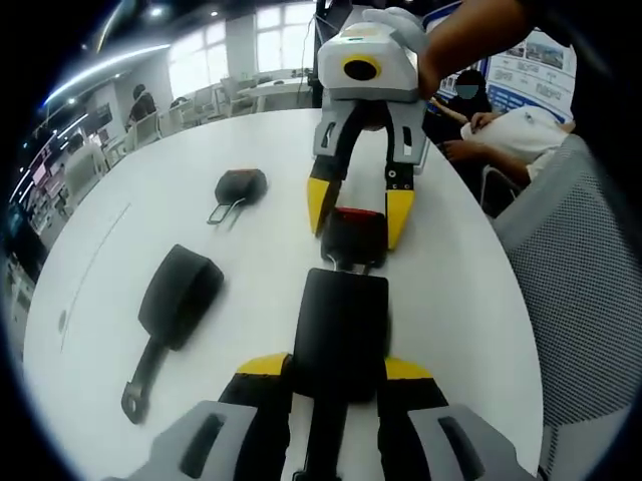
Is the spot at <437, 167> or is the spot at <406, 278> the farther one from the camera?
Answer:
spot at <437, 167>
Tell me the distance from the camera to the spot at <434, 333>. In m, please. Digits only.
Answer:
0.132
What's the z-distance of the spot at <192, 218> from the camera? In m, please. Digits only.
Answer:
0.209
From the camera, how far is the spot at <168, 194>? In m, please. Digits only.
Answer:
0.251
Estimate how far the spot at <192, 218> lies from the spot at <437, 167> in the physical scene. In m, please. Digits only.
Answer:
0.357
